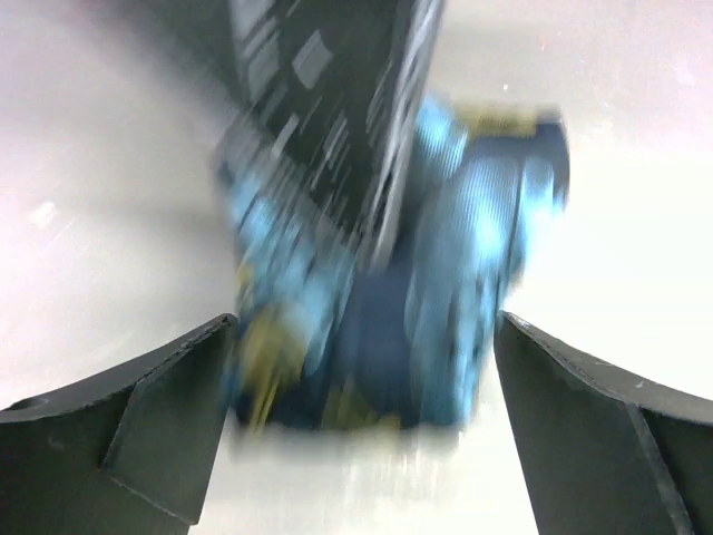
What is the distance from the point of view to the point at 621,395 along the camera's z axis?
7.8 cm

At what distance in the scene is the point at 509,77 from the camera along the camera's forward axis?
173 mm

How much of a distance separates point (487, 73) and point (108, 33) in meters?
0.153

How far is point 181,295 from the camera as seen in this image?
183mm

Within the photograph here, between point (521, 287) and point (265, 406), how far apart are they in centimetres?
12.1

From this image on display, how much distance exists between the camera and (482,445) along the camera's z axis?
18.9cm

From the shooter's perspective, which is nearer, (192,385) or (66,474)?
(66,474)

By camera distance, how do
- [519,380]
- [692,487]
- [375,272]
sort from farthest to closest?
[519,380] > [375,272] > [692,487]

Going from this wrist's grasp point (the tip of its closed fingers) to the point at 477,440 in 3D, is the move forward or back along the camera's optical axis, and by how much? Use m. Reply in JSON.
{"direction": "forward", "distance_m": 0.039}

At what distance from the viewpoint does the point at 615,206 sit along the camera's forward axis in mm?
178

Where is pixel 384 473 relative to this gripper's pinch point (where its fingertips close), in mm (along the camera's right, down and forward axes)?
(9, 71, 41)

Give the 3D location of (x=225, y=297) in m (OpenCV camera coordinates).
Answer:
(-0.058, 0.012, 0.183)

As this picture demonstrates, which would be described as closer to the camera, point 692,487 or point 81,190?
point 692,487

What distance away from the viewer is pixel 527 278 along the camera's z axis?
0.181 m

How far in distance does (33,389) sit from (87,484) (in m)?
0.155

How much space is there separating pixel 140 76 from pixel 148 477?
0.508 ft

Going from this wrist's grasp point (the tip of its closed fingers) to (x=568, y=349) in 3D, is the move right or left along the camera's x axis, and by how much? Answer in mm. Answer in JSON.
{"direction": "right", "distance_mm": 50}

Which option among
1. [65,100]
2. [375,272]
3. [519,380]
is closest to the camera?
[375,272]

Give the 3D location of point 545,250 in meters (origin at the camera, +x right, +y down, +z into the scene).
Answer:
(0.076, -0.007, 0.180)

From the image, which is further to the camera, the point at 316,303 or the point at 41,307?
the point at 41,307

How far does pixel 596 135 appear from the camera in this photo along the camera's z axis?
175mm

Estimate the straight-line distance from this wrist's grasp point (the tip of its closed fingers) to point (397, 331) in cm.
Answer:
5.2

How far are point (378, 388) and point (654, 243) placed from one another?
147 mm

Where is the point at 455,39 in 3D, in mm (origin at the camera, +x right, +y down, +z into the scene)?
(37, -91, 171)

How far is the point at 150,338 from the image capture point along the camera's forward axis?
18.5 centimetres

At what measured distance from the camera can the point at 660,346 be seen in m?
0.184

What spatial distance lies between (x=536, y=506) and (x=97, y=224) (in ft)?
0.618
